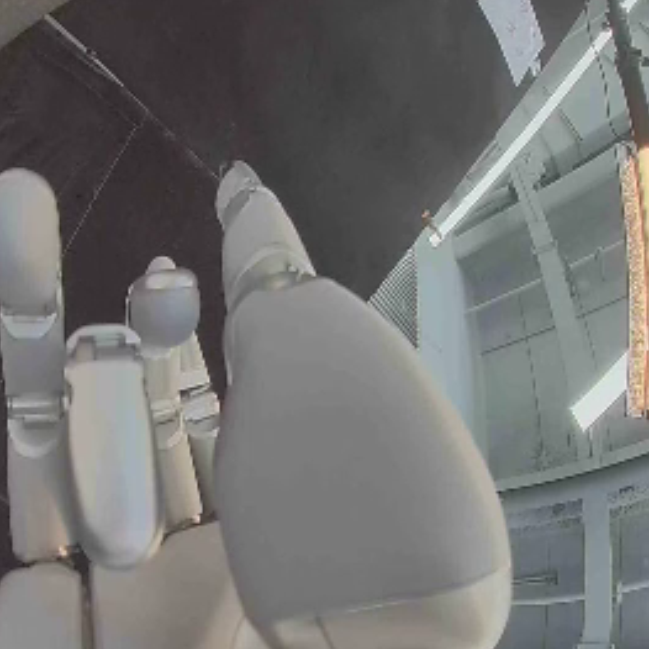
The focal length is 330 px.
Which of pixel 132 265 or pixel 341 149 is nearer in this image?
pixel 132 265

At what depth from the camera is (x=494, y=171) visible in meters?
2.220

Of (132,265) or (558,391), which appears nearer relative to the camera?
(132,265)

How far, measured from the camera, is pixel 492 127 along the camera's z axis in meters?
1.076

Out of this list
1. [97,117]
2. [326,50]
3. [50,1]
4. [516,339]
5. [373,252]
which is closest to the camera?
[50,1]

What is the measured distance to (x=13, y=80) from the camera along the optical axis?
48.9cm

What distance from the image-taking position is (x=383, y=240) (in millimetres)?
1239

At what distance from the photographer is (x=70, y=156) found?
23.87 inches

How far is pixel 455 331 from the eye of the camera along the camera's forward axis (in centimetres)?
251.6

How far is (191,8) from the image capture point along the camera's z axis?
0.690 meters

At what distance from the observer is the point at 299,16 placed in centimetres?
77.7

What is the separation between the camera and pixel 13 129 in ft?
1.626

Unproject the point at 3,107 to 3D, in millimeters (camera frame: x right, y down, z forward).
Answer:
(-734, -423, 473)

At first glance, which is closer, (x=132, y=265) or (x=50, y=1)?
(x=50, y=1)

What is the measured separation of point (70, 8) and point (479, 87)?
129.7 cm

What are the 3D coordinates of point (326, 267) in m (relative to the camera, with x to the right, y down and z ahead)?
(0.011, -0.167, 1.222)

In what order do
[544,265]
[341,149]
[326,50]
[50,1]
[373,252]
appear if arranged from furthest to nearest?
[544,265]
[373,252]
[341,149]
[326,50]
[50,1]

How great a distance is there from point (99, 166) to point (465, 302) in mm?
2790

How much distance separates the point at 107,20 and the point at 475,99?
1.174 metres

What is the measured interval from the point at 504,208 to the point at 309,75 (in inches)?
103.53

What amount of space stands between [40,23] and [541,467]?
128.76 inches

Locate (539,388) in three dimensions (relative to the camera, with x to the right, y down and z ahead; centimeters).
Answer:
(173.7, 40.4, 240.5)

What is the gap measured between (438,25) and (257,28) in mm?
558
